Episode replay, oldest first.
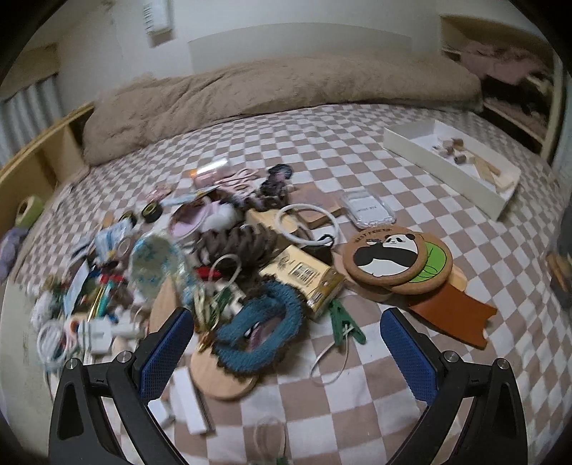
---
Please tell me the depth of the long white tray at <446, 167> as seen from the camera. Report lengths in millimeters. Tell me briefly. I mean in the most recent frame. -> Roughly 320 millimetres from the viewpoint.
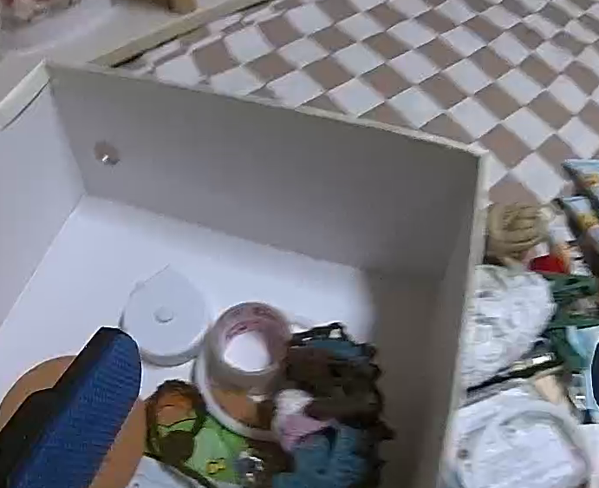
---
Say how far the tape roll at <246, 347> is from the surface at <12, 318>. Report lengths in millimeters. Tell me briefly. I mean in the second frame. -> 162 millimetres or so.
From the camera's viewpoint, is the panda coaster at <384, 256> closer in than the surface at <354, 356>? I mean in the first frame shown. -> No.
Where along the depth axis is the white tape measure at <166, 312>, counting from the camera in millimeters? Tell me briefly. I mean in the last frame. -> Maybe 299 millimetres.
